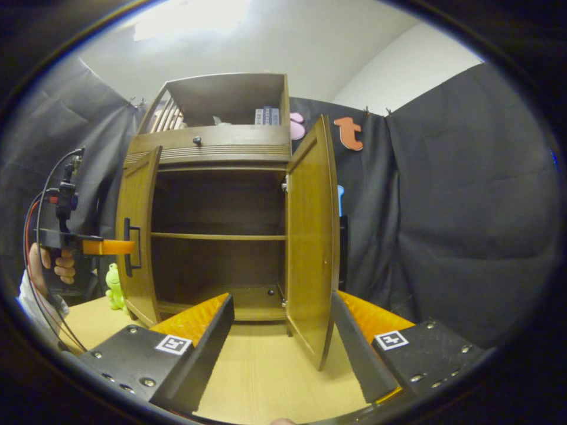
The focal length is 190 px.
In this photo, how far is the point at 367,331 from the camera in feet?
0.28

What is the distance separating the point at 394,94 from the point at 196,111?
144.9 cm

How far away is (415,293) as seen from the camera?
0.73 metres

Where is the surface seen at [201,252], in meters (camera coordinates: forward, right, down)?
(0.773, -0.369, 0.205)

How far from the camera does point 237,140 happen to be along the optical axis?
51.6 centimetres

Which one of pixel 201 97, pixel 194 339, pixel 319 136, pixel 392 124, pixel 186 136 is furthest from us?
pixel 392 124

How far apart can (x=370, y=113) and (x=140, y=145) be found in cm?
139.7

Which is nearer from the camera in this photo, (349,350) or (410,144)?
(349,350)

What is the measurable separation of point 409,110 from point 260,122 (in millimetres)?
1025

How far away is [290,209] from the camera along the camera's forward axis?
48.5 centimetres

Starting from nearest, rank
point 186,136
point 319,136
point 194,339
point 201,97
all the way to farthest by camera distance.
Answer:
point 194,339 → point 319,136 → point 186,136 → point 201,97

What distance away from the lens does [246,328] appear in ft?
1.84

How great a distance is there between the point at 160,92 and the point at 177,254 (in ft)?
2.65

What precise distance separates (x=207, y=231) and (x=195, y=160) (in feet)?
1.25

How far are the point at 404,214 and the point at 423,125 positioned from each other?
653mm

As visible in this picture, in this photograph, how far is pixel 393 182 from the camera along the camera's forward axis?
990 mm

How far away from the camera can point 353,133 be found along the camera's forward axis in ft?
3.42

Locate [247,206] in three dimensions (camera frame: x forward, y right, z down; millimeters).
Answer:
(798, -155, -30)

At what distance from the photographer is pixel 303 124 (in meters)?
1.02

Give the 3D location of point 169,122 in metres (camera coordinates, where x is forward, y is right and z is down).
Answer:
(0.681, -0.537, -0.491)

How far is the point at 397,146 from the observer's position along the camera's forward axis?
101.0 cm

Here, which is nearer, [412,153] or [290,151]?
[290,151]
